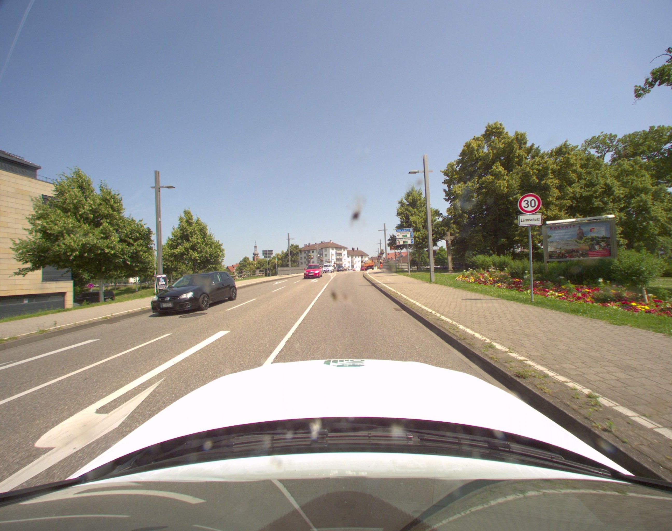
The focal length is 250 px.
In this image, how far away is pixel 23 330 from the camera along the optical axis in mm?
7103

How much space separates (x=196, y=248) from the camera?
70.6 feet

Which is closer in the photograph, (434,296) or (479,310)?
(479,310)

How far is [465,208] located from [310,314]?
76.2 ft

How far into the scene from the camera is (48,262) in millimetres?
14034

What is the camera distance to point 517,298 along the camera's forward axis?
26.5ft

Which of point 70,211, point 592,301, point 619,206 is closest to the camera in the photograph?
point 592,301

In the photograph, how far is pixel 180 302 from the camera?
30.8 ft

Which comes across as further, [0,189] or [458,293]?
[0,189]

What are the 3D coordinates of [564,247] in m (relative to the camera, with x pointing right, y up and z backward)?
(12.03, 0.87, -13.55)

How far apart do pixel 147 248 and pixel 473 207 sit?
91.1 ft

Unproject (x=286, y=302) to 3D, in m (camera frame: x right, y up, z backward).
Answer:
(-2.21, -1.58, -10.33)

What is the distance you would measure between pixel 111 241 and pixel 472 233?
28.5 m

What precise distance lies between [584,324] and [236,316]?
28.4 feet

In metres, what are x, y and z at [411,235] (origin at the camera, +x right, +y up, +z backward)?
(6.14, 2.51, -22.00)

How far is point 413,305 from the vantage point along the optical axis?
27.4ft

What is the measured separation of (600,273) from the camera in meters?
10.9

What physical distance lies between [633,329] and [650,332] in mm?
200

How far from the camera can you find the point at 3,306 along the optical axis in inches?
719

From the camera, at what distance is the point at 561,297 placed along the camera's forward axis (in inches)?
312

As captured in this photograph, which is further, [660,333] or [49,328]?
[49,328]

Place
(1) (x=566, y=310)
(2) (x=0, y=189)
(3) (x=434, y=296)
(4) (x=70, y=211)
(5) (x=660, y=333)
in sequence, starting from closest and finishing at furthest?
1. (5) (x=660, y=333)
2. (1) (x=566, y=310)
3. (3) (x=434, y=296)
4. (4) (x=70, y=211)
5. (2) (x=0, y=189)

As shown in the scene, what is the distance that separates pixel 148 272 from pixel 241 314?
44.6ft
